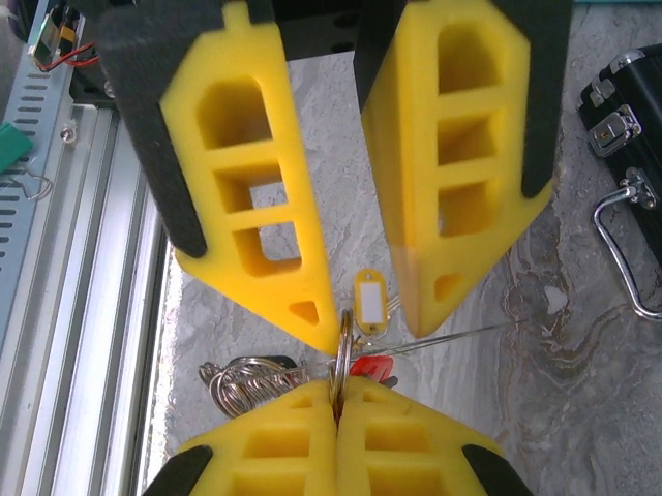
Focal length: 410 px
three-part gripper move to the metal latch at (619,128) - Right 223 millimetres; up 24 millimetres; forward 250 millimetres
offset from gripper axis to the black case at (622,102) - Right 224 millimetres; up 42 millimetres
fingers to the metal handle at (631,193) forward along the tool axis - 225 millimetres
the black case at (622,102) forward distance from tips along the gripper's pointing direction - 257 millimetres
the metal handle at (631,193) side-to-side offset relative to the gripper - Right 229 millimetres
